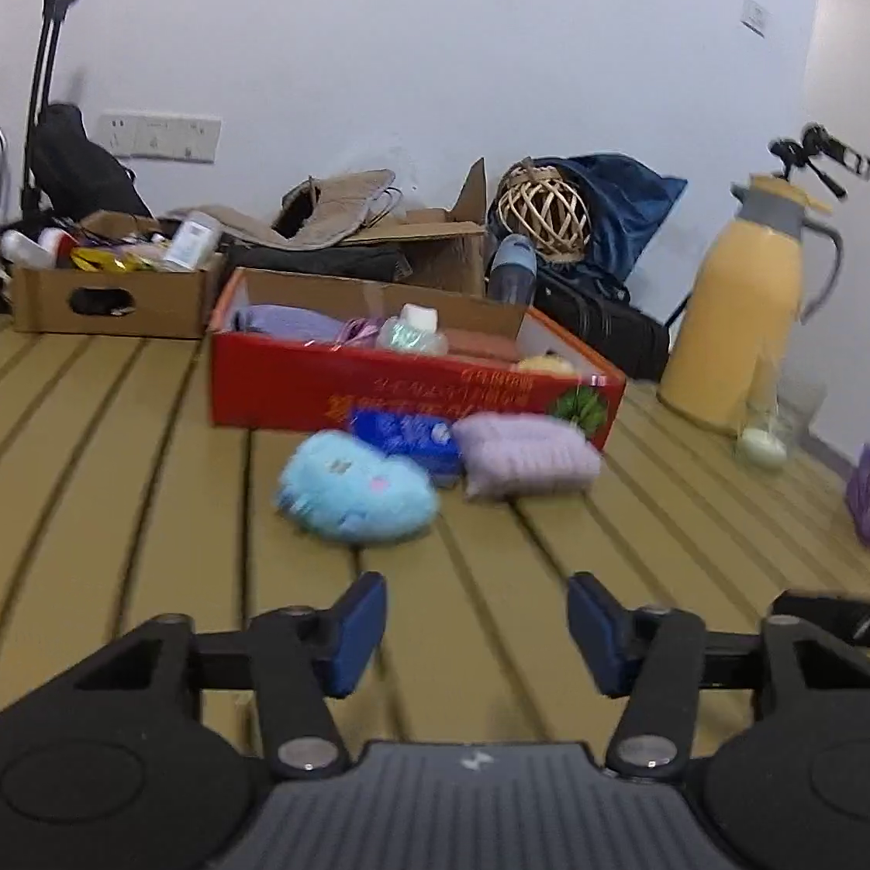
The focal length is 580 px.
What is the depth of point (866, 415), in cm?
185.5
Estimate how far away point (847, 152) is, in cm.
104.2
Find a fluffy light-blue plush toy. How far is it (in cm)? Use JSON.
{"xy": [350, 493], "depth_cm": 29.2}
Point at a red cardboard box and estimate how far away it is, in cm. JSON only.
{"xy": [264, 381], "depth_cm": 37.5}
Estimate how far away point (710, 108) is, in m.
1.166
